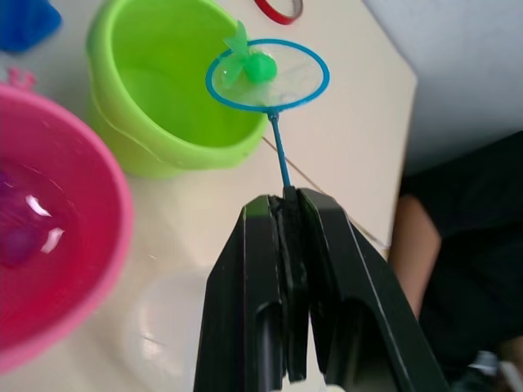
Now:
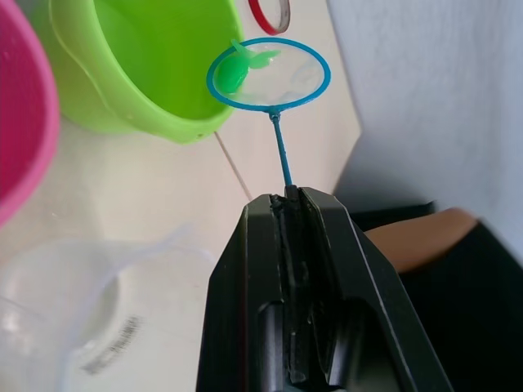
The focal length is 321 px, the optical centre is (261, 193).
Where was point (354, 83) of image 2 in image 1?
[392, 34]
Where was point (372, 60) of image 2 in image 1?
[403, 2]
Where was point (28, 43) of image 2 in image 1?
[89, 136]
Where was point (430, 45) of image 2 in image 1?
out of view
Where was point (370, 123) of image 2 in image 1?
[425, 67]
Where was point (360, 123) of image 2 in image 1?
[414, 71]
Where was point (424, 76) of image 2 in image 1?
out of view
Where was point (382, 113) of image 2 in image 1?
[434, 51]
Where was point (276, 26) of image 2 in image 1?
[289, 13]
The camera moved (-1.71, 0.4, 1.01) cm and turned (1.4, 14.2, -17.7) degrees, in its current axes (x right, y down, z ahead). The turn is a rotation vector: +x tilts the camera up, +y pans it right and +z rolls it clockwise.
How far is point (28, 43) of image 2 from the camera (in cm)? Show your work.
Match in image 1: (89, 136)
Lens distortion: small
Without the rotation = (89, 136) rotated by (-1.4, -14.2, 17.7) degrees = (3, 63)
Parallax in x = 3 − 28 = -25 px
Pixels from centre = 3 − 261 = -258 px
Depth = (focal length × move right − pixels from centre × move ahead) / parallax = (321 × (-1.71) − (-258) × 1.01) / (-25) = (-548.91 − (-260.58)) / (-25) = -288.33 / (-25) = 11.5 cm
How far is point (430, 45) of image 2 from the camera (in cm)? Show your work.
Match in image 1: out of view, so can't triangulate
Depth by eye ≈ 56.1 cm
